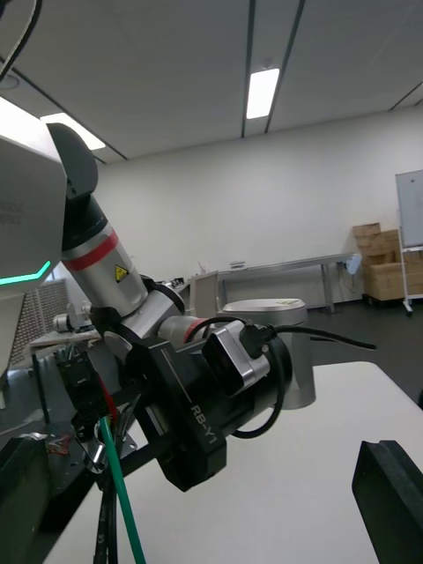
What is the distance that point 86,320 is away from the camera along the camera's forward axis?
119.31 inches

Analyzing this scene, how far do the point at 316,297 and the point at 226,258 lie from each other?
1419 millimetres

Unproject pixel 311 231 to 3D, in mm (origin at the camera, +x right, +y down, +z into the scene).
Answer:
(1501, -739, 4955)

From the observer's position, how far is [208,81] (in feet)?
11.526

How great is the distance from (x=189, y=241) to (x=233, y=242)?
2.200ft

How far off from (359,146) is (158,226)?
3.122m

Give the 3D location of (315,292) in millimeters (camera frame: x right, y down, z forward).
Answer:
(1546, 131, 4940)

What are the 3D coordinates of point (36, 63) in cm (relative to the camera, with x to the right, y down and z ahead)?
(-144.8, -186.8, 291.7)

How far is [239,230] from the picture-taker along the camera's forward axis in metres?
5.130

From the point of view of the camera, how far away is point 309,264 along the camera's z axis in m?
4.773

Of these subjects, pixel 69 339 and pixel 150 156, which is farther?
pixel 150 156

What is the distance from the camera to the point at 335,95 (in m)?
4.184

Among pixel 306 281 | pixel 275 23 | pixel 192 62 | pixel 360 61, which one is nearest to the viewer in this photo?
pixel 275 23

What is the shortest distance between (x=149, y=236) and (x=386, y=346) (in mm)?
3587

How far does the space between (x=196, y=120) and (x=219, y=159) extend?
90.5 cm

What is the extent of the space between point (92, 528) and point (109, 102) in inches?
157.47

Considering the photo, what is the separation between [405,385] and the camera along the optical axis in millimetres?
2503

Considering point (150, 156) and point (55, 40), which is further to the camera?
point (150, 156)

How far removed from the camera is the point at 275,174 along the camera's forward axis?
5059 mm

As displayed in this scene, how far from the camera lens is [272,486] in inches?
24.71

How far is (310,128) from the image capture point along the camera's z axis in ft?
16.349

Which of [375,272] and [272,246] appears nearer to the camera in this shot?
[375,272]

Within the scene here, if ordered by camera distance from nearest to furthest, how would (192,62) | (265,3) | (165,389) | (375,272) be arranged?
(165,389) < (265,3) < (192,62) < (375,272)
